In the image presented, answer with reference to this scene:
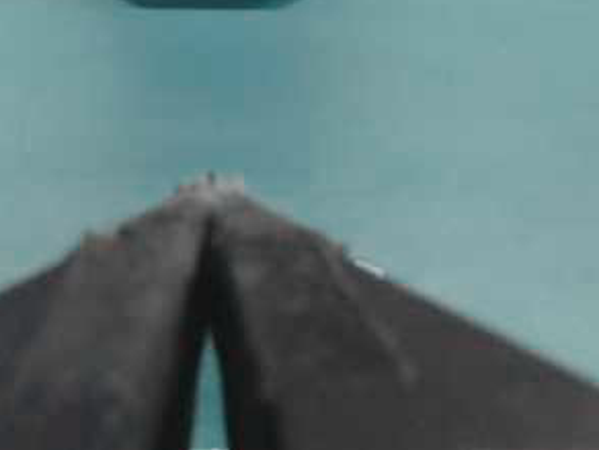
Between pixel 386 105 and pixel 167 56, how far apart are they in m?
0.12

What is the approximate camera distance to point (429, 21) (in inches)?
29.80

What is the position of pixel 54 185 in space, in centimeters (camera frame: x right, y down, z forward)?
(-11.3, -1.8, 59.6)

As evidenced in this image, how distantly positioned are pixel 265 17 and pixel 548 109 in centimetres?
17.2

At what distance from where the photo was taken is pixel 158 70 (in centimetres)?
69.0

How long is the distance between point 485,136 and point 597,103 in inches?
2.87

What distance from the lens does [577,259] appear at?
576 millimetres

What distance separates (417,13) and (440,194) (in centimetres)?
18.8

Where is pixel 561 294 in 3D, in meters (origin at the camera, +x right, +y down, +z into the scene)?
(0.109, 0.029, 0.558)

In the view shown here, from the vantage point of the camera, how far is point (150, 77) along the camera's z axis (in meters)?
0.69

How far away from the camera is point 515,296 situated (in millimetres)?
555

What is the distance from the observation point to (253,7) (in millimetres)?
760

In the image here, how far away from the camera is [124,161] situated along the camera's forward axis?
0.62 meters

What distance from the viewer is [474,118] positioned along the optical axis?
0.67m

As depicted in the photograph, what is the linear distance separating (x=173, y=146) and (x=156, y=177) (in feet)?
0.09

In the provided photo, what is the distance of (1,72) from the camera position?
26.83 inches

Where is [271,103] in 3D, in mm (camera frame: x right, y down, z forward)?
(-14, -62, 670)
